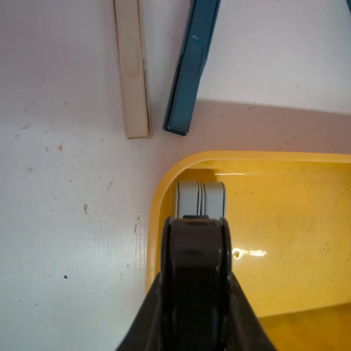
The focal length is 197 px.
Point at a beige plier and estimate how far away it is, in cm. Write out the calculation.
Position in the image: (132, 66)
Edges: (118, 69), (144, 67)
Apparent span = √((144 - 118)² + (69 - 67)²) = 26 px
True span ≈ 2.2 cm
Distance from the camera = focal length × true span / apparent span = 197 × 2.2 / 26 = 16.7 cm
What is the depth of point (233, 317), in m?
0.061
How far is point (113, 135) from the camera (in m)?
0.206
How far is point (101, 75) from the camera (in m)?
0.197
